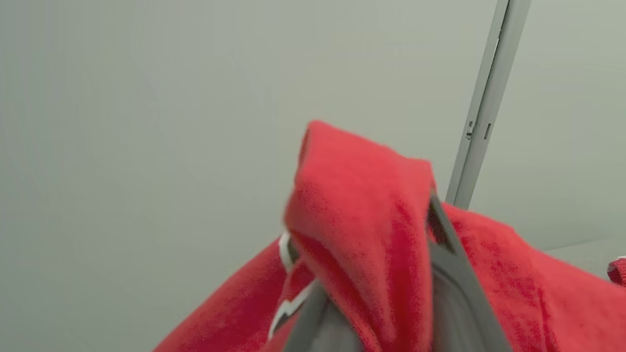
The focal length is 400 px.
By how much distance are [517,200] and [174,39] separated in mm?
798

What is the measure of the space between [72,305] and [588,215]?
48.69 inches

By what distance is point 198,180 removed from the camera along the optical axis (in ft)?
1.896

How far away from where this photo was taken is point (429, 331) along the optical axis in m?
0.068

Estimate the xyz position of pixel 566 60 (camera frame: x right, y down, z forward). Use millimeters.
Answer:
(545, -253, 777)

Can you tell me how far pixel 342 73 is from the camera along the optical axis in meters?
0.597

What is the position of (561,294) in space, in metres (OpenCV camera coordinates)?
(0.065, 0.032, 0.096)

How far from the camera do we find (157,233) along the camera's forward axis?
0.586m

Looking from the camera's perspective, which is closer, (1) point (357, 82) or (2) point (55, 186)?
(2) point (55, 186)

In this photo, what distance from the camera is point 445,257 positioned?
0.257 ft

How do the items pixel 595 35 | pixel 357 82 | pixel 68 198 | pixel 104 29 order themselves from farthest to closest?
pixel 595 35 > pixel 357 82 > pixel 68 198 > pixel 104 29

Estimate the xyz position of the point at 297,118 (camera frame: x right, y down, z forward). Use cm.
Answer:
(-2.1, -8.6, 59.7)

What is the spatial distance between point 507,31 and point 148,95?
61.2 centimetres

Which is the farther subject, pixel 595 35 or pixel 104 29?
pixel 595 35

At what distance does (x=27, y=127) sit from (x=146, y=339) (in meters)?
0.349

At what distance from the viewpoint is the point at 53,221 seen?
0.528 metres

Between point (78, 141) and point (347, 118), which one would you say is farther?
point (347, 118)

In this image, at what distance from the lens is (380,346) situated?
0.069 meters

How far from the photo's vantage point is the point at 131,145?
527 millimetres

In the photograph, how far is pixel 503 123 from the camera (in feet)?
2.559

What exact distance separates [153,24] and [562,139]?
0.878 m

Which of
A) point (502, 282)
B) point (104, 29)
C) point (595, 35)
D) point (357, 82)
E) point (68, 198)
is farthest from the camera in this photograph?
point (595, 35)

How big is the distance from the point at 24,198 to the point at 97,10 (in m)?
0.231
